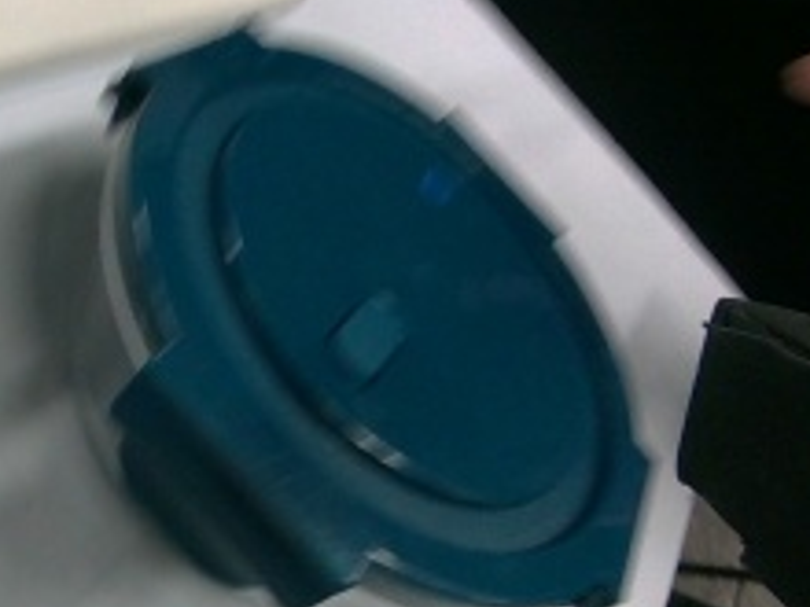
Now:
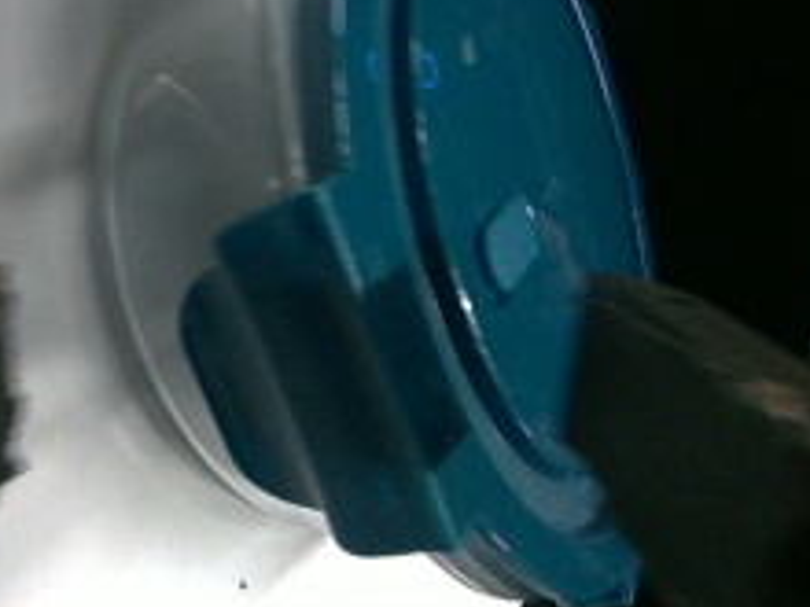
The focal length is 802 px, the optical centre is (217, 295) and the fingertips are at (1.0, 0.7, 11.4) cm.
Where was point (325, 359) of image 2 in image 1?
[210, 469]
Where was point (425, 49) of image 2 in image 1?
[244, 230]
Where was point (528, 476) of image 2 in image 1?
[452, 518]
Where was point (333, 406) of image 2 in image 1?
[229, 500]
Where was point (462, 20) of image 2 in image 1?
[281, 193]
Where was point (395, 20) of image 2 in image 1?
[212, 217]
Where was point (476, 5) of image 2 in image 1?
[295, 176]
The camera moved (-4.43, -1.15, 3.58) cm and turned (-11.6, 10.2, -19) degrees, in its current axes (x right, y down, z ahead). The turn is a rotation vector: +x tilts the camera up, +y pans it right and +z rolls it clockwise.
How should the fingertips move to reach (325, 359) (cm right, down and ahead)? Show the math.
Same point in image 1: (210, 469)
Lens distortion: small
Without the rotation = (210, 469) rotated by (11.6, -10.2, 19) degrees = (39, 273)
Disparity in x = 39 - 325 = -286 px
Pixels from centre = 39 - 217 = -178 px
Depth = (focal length * move right - pixels from centre * move ahead) / disparity = (802 * (-4.43) - (-178) * 3.58) / (-286) = (-3552.86 - (-637.24)) / (-286) = -2915.62 / (-286) = 10.2 cm
Right of the camera = (x - centre x) * depth / focal length = (325 - 217) * 10.2 / 802 = 1.4 cm
Down from the camera = (y - centre y) * depth / focal length = (359 - 295) * 10.2 / 802 = 0.8 cm
From the fingertips = (right, down, depth) - fingertips = (1.4, 0.8, 10.2) - (1.0, 0.7, 11.4) = (0.4, 0.1, -1.2) cm
Between the fingers? yes
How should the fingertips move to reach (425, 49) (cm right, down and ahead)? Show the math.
Same point in image 1: (244, 230)
Lens distortion: small
Without the rotation = (244, 230) rotated by (11.6, -10.2, 19) degrees = (149, 52)
Disparity in x = 149 - 425 = -276 px
Pixels from centre = 149 - 217 = -68 px
Depth = (focal length * move right - pixels from centre * move ahead) / disparity = (802 * (-4.43) - (-68) * 3.58) / (-276) = (-3552.86 - (-243.44)) / (-276) = -3309.42 / (-276) = 12.0 cm
Right of the camera = (x - centre x) * depth / focal length = (425 - 217) * 12.0 / 802 = 3.1 cm
Down from the camera = (y - centre y) * depth / focal length = (49 - 295) * 12.0 / 802 = -3.7 cm
From the fingertips = (right, down, depth) - fingertips = (3.1, -3.7, 12.0) - (1.0, 0.7, 11.4) = (2.1, -4.4, 0.6) cm
Between the fingers? no
